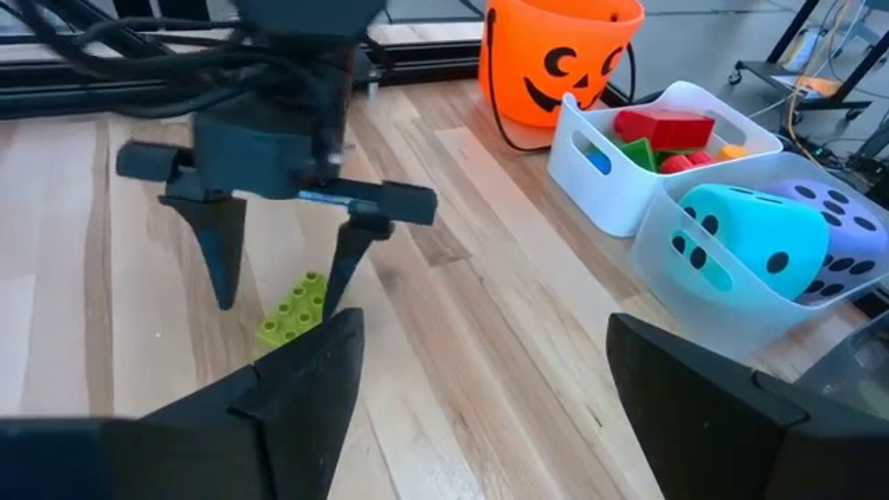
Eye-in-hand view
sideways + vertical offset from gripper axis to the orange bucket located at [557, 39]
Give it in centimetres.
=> right 10.1, then up 9.5
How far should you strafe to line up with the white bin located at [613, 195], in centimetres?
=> right 13.9
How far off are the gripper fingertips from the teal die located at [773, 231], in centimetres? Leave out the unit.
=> 30.6
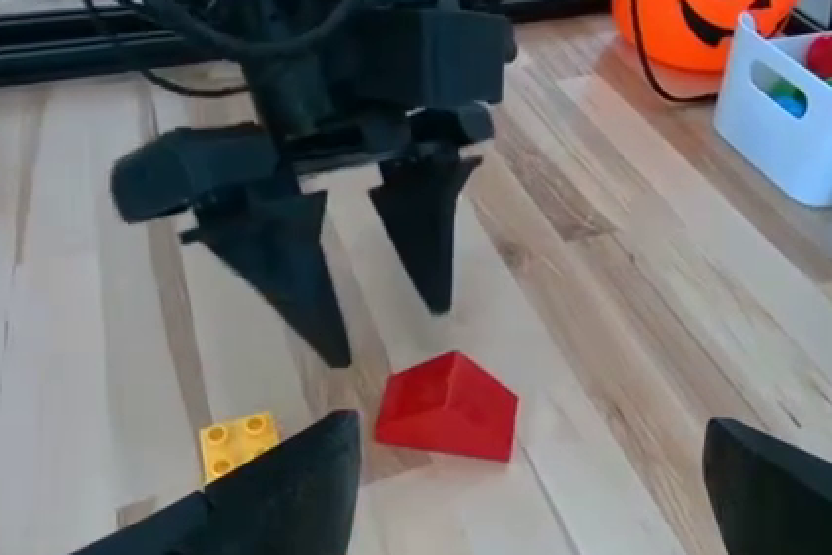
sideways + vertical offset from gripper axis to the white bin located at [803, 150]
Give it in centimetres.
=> right 20.8, then up 1.9
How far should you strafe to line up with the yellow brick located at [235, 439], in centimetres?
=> left 11.3
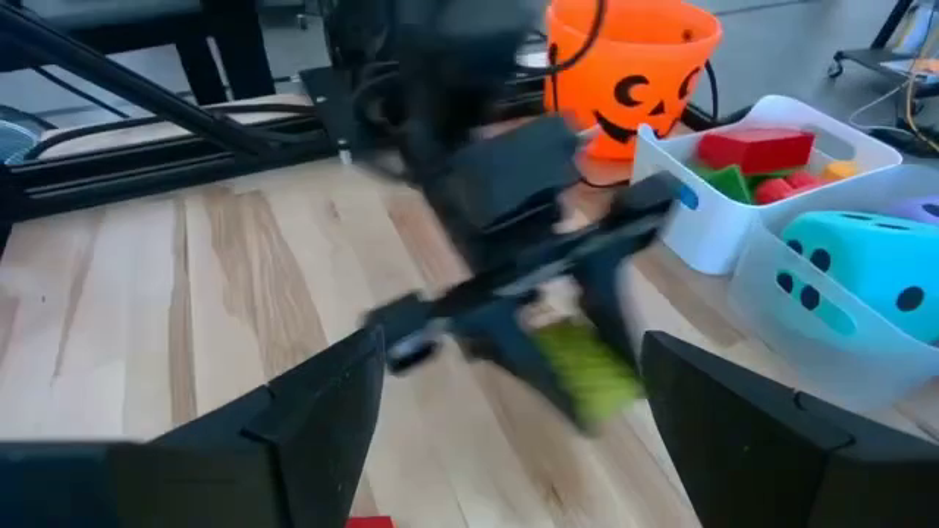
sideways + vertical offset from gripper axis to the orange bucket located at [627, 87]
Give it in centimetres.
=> right 13.9, then up 5.5
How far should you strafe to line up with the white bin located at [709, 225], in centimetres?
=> right 17.9
